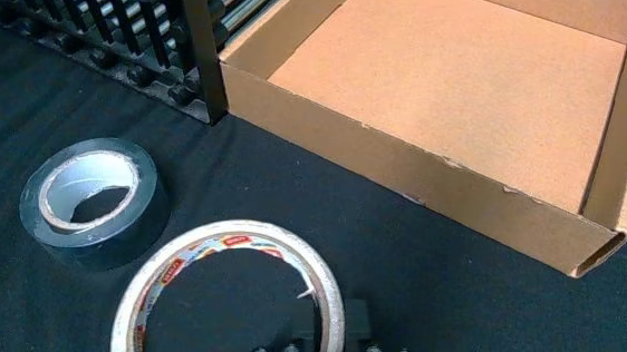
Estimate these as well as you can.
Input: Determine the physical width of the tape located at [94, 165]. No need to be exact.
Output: Approx. 57 millimeters
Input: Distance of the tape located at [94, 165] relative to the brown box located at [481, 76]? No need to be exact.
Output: Approx. 229 millimeters
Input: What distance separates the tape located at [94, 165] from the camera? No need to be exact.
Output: Approx. 212 millimeters
